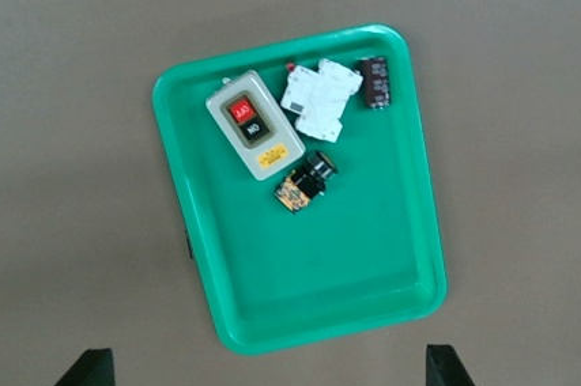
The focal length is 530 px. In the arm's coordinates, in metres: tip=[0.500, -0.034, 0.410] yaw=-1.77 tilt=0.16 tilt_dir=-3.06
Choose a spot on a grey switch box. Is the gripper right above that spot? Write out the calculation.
Grey switch box: at (253, 124)
Going straight down, the gripper lands at: (278, 132)
Gap right in the image: about -0.024 m
Gap up in the image: about 0.009 m
Image right, in the arm's axes = (cos(yaw), sin(yaw)) = (cos(-1.77), sin(-1.77)) = (-0.198, -0.980)
Image up, in the arm's axes = (-sin(yaw), cos(yaw)) = (0.980, -0.198)
Move = gap right * image right + gap up * image up = -0.024 * (-0.198, -0.980) + 0.009 * (0.980, -0.198) = (0.014, 0.022) m
Goal = tip + move = (0.500, -0.034) + (0.014, 0.022) = (0.514, -0.012) m
Distance to move = sqrt(0.014^2 + 0.022^2) = 0.026 m
Lined up (within 0.02 m)? 0.026 >= 0.02, so no
